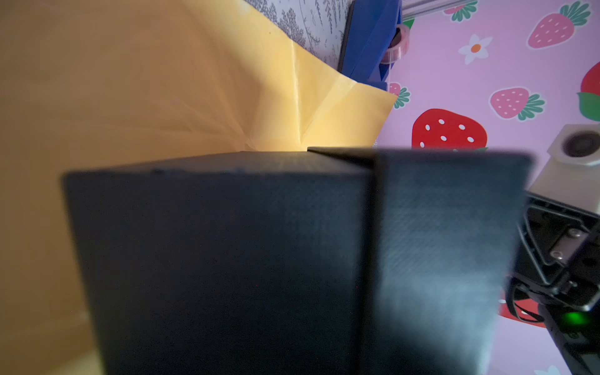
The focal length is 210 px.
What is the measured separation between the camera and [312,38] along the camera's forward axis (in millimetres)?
228

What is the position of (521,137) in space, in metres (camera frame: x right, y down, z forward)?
(0.547, -0.132, 0.498)

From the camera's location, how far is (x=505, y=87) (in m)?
0.505

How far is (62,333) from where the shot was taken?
8.4 centimetres

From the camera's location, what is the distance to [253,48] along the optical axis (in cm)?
15.0

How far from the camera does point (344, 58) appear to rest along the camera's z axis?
0.293 meters

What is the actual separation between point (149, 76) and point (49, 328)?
0.107 m

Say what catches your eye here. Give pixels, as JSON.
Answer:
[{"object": "clear tape roll", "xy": [394, 46]}]

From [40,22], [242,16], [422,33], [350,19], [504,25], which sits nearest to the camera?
[40,22]

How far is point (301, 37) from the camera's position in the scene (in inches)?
8.26

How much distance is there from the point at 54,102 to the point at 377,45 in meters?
0.321

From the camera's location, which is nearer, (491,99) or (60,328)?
(60,328)

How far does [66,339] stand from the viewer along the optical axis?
85 millimetres

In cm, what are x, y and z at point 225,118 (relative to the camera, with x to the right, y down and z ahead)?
(-4.4, -4.9, 14.1)

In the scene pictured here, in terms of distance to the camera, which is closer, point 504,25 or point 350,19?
point 350,19

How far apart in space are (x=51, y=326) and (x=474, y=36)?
82.8cm

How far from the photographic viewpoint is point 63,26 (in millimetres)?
76

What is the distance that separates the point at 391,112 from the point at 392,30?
1.327ft
